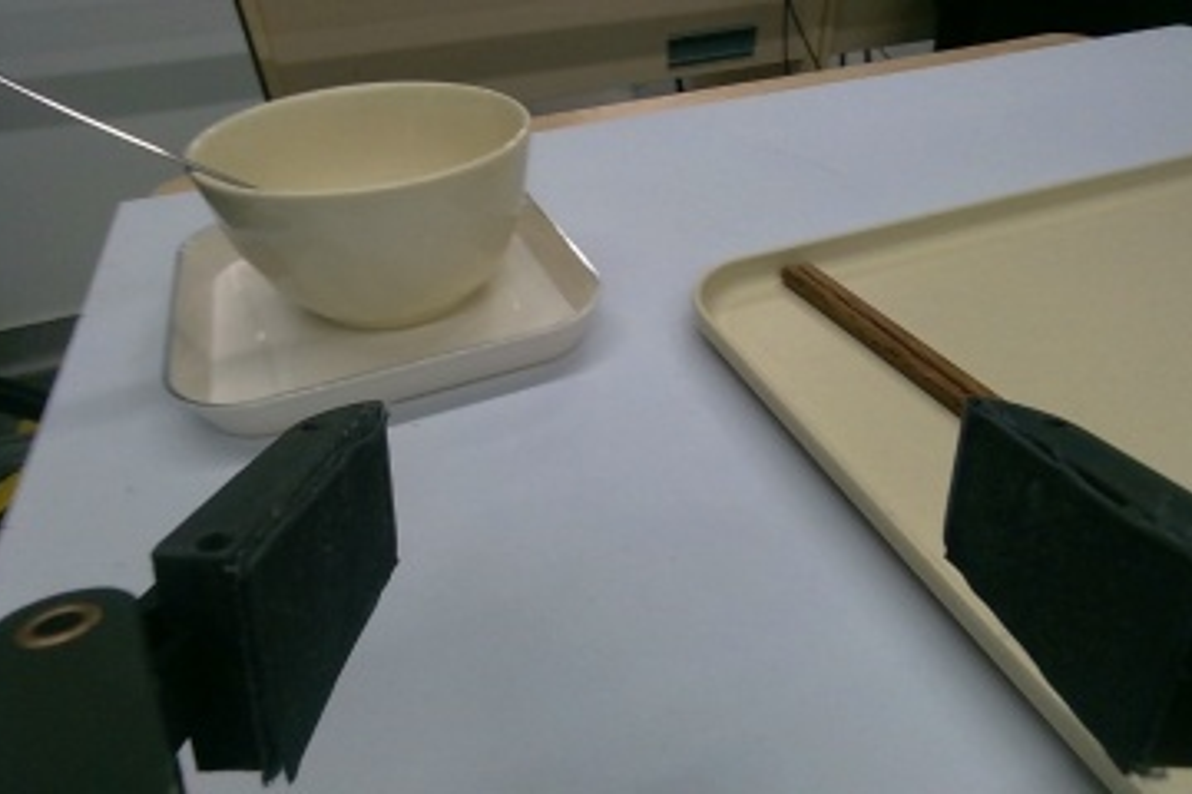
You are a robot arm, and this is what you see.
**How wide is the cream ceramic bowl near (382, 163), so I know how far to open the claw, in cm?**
roughly 10.1 cm

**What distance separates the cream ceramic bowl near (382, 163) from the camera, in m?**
roughly 0.314 m

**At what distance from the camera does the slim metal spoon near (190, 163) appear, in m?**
roughly 0.239 m

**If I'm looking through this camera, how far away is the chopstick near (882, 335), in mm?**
roughly 251 mm

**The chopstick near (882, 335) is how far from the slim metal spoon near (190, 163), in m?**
roughly 0.243 m

